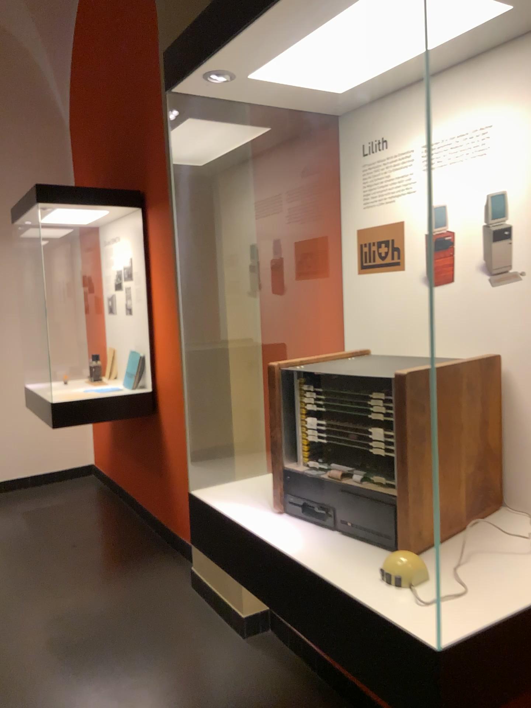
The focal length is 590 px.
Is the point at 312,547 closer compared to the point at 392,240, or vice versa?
the point at 312,547

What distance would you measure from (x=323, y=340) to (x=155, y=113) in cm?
188

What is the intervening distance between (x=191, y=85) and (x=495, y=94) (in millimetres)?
854

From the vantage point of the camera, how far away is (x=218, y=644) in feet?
8.05

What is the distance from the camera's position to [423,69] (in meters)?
1.39

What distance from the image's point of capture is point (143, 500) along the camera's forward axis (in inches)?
154

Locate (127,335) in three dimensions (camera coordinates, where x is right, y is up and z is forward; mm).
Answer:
(-908, 77, 3930)

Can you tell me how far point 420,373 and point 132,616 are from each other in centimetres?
211

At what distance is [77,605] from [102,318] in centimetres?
206

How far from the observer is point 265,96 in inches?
61.8

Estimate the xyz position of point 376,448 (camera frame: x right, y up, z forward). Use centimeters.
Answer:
(25, -23, 131)

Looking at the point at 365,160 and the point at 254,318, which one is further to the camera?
the point at 254,318

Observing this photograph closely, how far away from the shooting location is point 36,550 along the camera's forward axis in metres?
3.47

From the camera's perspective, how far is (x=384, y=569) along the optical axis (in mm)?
1114

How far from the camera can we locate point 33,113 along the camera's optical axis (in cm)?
463

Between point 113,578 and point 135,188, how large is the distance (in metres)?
2.19

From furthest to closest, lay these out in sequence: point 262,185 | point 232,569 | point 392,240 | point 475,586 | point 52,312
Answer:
point 52,312, point 262,185, point 392,240, point 232,569, point 475,586

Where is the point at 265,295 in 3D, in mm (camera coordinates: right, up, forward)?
(5, 190, 2236)

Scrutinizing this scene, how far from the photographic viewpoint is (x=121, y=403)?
11.5 ft

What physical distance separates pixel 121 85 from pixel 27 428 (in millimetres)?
2663

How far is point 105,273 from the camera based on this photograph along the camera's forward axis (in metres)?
4.15

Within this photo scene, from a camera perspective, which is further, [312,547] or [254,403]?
[254,403]

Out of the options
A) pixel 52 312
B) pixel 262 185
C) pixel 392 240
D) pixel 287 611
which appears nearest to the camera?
pixel 287 611
